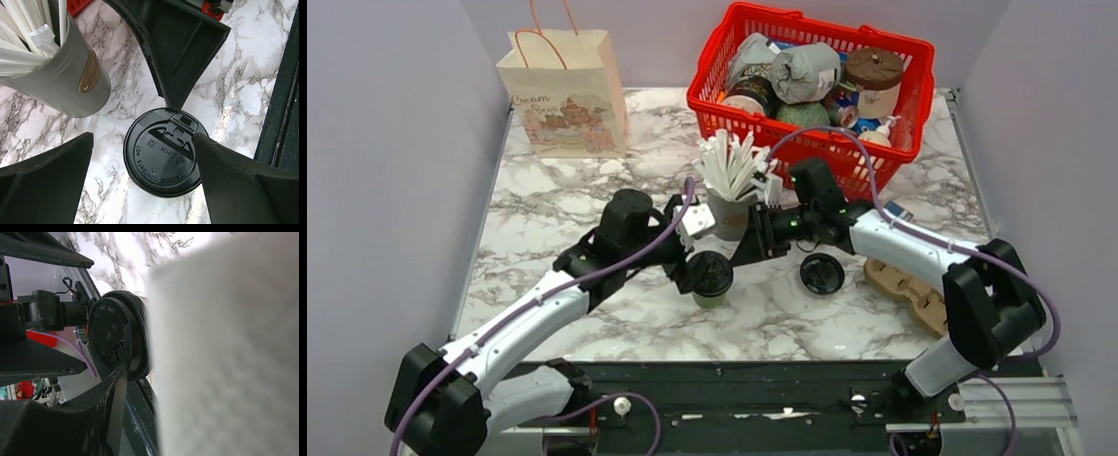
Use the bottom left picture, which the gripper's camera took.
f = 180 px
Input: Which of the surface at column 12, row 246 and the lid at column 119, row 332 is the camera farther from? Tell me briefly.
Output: The lid at column 119, row 332 is the farther one.
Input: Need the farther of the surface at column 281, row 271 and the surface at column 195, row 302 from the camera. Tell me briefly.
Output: The surface at column 195, row 302, it's more distant.
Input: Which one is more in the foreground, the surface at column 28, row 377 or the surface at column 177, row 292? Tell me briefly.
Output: Should be the surface at column 28, row 377.
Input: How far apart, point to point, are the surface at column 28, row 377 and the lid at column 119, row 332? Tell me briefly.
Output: Roughly 8.1 cm in a straight line.
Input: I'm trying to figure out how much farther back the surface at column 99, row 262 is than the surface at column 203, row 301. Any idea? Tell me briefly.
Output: Estimated 18.5 cm.
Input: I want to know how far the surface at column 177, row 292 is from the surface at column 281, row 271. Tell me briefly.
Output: Best guess: 12.2 cm.
